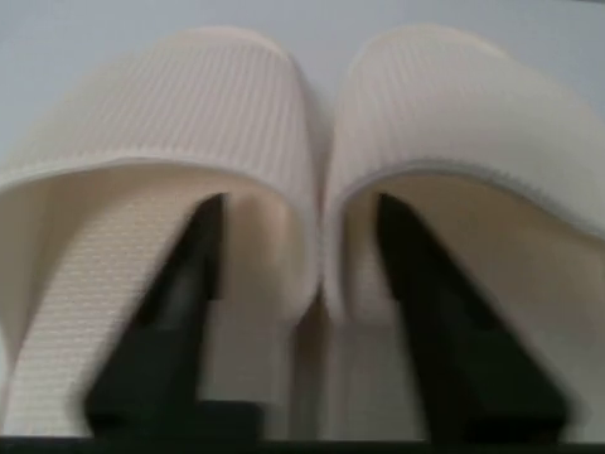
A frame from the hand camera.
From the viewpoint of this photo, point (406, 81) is 135 mm away.
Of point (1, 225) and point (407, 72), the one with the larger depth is point (407, 72).
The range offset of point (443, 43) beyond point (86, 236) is 31 mm.
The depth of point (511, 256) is 129 mm.
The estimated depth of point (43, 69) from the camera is 193 mm.
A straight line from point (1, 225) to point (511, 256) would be 147 mm long.
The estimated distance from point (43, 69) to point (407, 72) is 171 mm.
